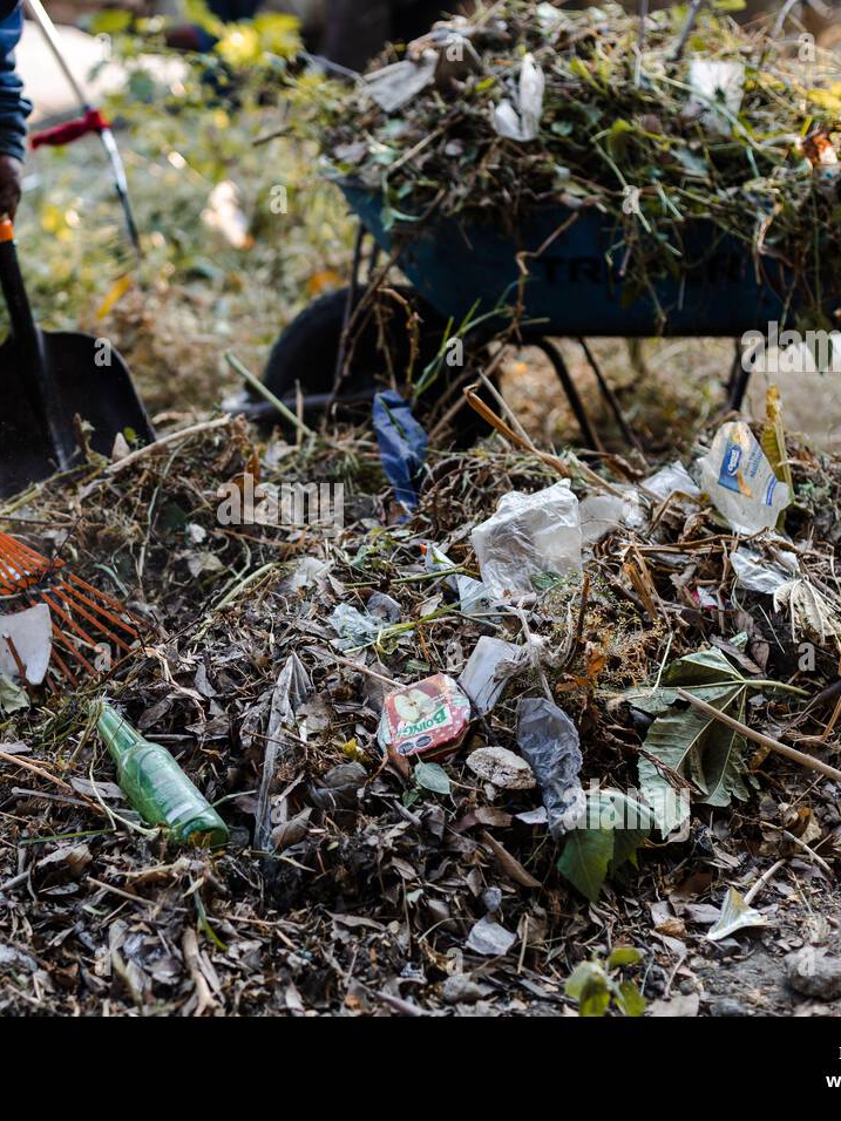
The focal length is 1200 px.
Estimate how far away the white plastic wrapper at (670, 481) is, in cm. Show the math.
Edge pixels: (644, 490), (682, 463)
Physical size ≈ 10.6 cm
Size in the image = √((682 − 644)² + (490 − 463)²) = 47 px
Distance = focal length × physical size ÷ size in the image = 1200 × 10.6 ÷ 47 = 270.6 cm
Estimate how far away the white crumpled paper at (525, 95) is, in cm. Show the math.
Edge pixels: (539, 65), (498, 134)
Physical size ≈ 19.8 cm
Size in the image = √((539 − 498)² + (134 − 65)²) = 80 px
Distance = focal length × physical size ÷ size in the image = 1200 × 19.8 ÷ 80 = 297.0 cm
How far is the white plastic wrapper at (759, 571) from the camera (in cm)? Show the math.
Edge pixels: (730, 557), (796, 578)
Physical size ≈ 14.0 cm
Size in the image = √((796 − 730)² + (578 − 557)²) = 69 px
Distance = focal length × physical size ÷ size in the image = 1200 × 14.0 ÷ 69 = 243.5 cm
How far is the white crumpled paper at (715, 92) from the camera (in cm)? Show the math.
Edge pixels: (718, 60), (718, 132)
Physical size ≈ 18.4 cm
Size in the image = 132 − 60 = 72 px
Distance = focal length × physical size ÷ size in the image = 1200 × 18.4 ÷ 72 = 306.7 cm
